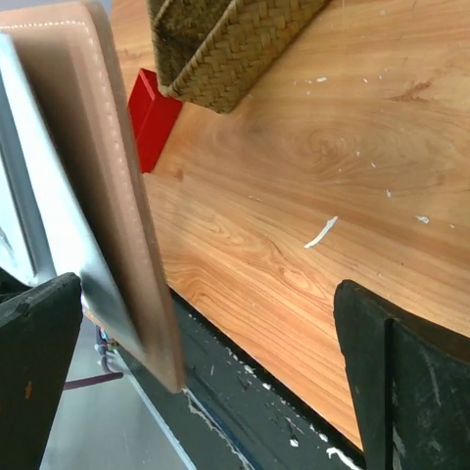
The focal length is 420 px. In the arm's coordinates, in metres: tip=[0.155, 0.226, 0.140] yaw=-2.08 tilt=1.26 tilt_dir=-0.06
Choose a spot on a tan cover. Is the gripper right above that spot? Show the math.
Tan cover: at (62, 34)
Spot straight below the gripper: (412, 286)
Offset right in the image ≈ 0.028 m (measured in the arm's xy plane; from this camera angle, the point appears left of the landing spot)
Offset up in the image ≈ 0.058 m
Image right, in the arm's axes = (cos(yaw), sin(yaw)) = (cos(-2.08), sin(-2.08)) = (-0.487, -0.873)
Image up, in the arm's axes = (-sin(yaw), cos(yaw)) = (0.873, -0.487)
Move = offset right × image right + offset up × image up = 0.028 × (-0.487, -0.873) + 0.058 × (0.873, -0.487) = (0.037, -0.053) m
Goal = tip + move = (0.155, 0.226) + (0.037, -0.053) = (0.192, 0.173) m
Distance to move = √(0.037² + (-0.053)²) = 0.065 m
Lined up (within 0.02 m)? 0.065 ≥ 0.02, so no
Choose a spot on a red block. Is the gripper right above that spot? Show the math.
Red block: at (154, 110)
Spot straight below the gripper: (412, 286)
Offset right in the image ≈ -0.258 m
Offset up in the image ≈ 0.191 m
Image right, in the arm's axes = (cos(yaw), sin(yaw)) = (cos(-2.08), sin(-2.08)) = (-0.487, -0.873)
Image up, in the arm's axes = (-sin(yaw), cos(yaw)) = (0.873, -0.487)
Move = offset right × image right + offset up × image up = -0.258 × (-0.487, -0.873) + 0.191 × (0.873, -0.487) = (0.292, 0.132) m
Goal = tip + move = (0.155, 0.226) + (0.292, 0.132) = (0.447, 0.358) m
Distance to move = √(0.292² + 0.132²) = 0.320 m
Lined up (within 0.02 m)? 0.320 ≥ 0.02, so no
